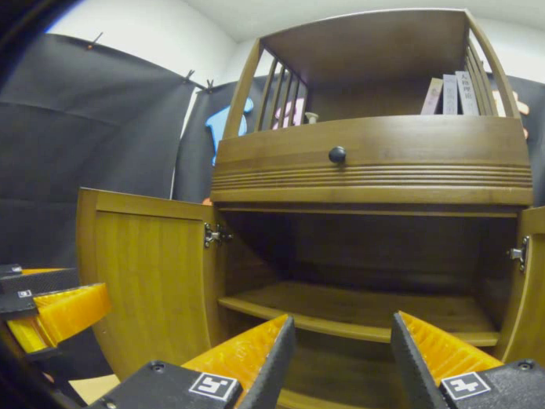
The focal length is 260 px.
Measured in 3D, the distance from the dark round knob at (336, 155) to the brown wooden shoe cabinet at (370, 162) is 2 inches.
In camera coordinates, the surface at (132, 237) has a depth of 13 inches.
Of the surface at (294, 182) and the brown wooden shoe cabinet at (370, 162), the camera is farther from the surface at (294, 182).
